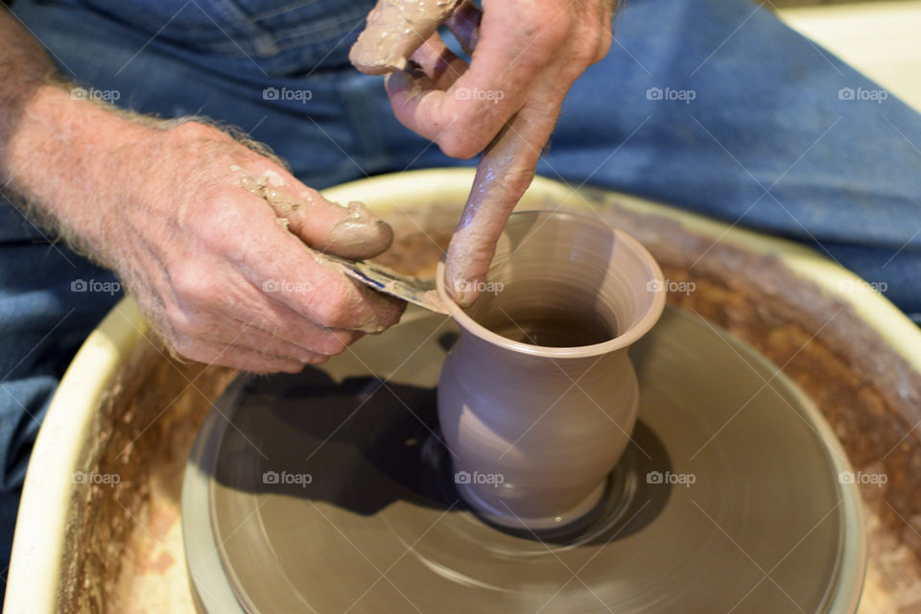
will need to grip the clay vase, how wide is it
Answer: approximately 3.2 inches
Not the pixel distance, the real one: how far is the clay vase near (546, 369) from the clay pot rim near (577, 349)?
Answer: approximately 0.7 inches
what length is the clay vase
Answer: approximately 5.4 inches
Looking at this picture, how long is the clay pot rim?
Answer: approximately 3.3 inches
